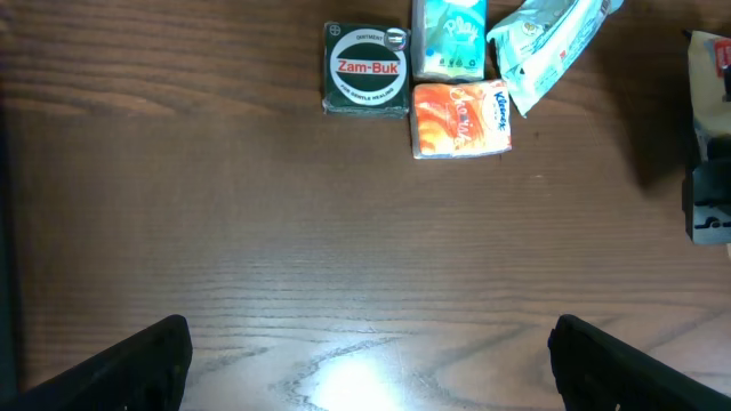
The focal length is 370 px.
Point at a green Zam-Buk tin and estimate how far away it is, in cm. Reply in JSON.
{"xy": [367, 56], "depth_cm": 26.9}
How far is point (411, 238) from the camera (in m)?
0.302
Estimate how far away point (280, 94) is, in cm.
28.6
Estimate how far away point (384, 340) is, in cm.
30.1
